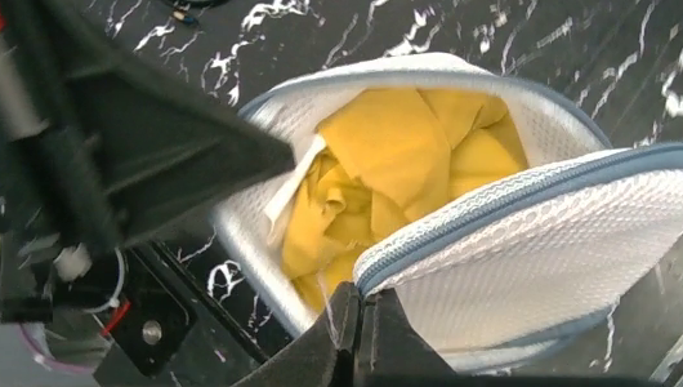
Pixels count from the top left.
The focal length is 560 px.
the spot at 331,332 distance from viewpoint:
10.2 cm
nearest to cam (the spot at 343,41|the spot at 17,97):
the spot at 17,97
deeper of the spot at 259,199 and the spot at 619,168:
the spot at 259,199
